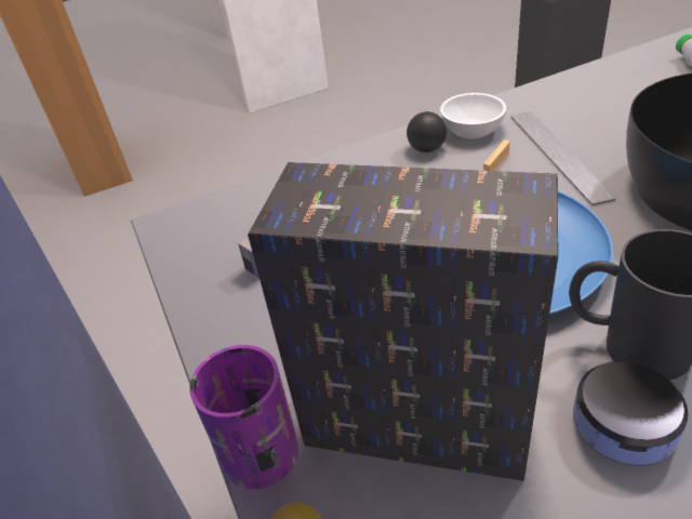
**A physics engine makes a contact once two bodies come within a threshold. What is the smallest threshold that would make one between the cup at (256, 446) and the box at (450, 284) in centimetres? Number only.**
0.4

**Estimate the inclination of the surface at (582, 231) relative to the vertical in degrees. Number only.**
71

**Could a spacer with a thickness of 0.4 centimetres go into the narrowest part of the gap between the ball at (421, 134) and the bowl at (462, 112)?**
Yes.

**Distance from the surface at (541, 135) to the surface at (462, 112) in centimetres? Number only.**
12.4

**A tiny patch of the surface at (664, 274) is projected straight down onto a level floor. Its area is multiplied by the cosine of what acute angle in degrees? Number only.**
88

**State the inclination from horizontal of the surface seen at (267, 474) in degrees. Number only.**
89

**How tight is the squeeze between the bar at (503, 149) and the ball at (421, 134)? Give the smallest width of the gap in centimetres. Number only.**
7.3

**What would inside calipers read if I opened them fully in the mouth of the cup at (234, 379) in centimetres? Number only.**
6.3

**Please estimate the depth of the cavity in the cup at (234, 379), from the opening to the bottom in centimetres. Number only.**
10.0

